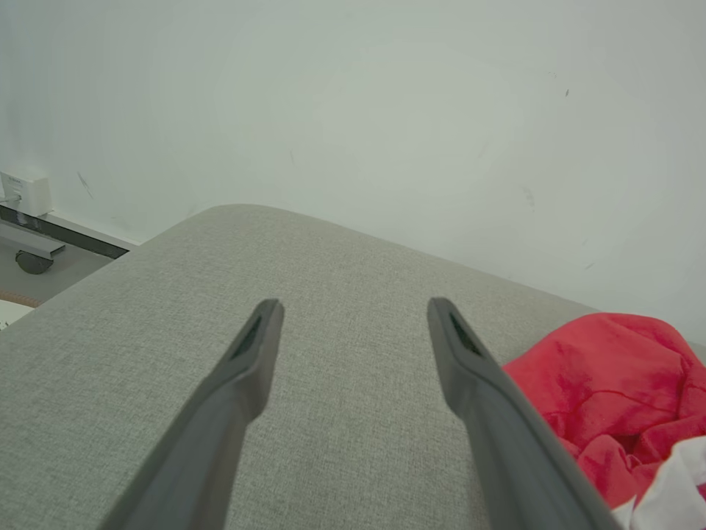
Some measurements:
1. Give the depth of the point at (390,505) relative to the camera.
approximately 7.3 in
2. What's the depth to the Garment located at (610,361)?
approximately 9.4 in
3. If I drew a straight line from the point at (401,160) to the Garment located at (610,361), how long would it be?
approximately 19.2 in
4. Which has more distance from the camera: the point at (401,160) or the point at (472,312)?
the point at (401,160)
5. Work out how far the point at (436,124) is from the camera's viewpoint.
approximately 24.2 in
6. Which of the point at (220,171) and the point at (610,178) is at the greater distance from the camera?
the point at (220,171)
